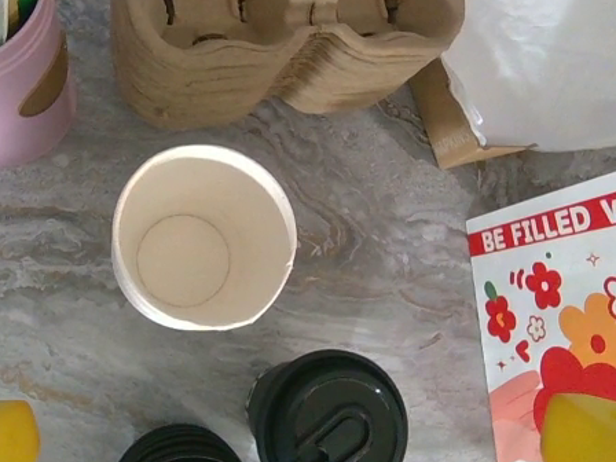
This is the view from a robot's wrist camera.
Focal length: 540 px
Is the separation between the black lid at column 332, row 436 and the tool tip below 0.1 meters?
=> No.
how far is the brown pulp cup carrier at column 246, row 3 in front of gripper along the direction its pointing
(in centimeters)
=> 29 centimeters.
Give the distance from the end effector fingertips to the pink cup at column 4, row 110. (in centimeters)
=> 28 centimeters.
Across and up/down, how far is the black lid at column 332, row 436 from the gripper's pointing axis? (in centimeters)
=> 3 centimeters to the right, 16 centimeters down.
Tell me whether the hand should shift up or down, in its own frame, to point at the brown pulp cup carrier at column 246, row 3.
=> Up.
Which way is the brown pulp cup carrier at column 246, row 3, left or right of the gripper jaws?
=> Left.
